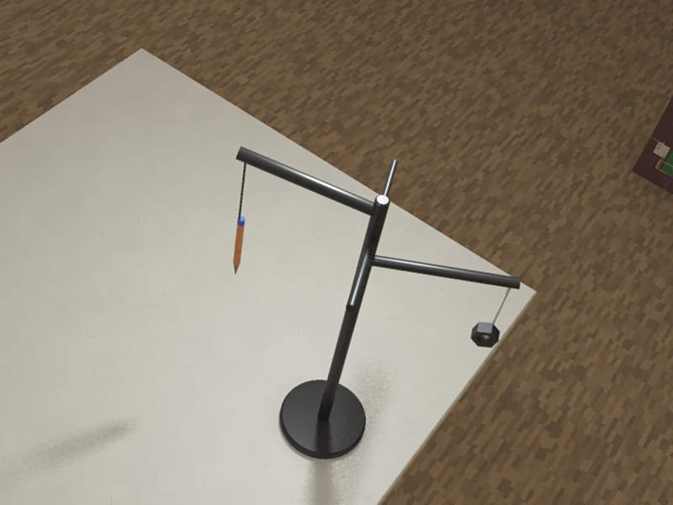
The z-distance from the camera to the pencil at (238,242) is 1.04 metres.
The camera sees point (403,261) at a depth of 1.00 metres.
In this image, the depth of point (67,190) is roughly 1.45 metres.
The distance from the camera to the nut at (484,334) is 1.03 metres.
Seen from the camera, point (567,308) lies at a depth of 2.50 metres.
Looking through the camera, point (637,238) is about 2.69 metres away.
